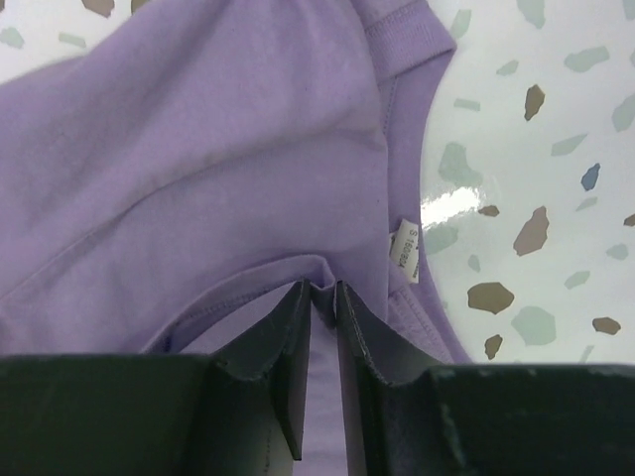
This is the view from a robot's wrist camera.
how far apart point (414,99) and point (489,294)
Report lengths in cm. 9.3 cm
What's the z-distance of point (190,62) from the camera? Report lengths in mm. 135 mm
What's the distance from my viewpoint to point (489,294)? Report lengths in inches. 7.0 in
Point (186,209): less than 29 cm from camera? yes
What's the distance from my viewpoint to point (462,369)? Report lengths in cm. 3.3 cm
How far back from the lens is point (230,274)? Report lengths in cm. 17.6 cm
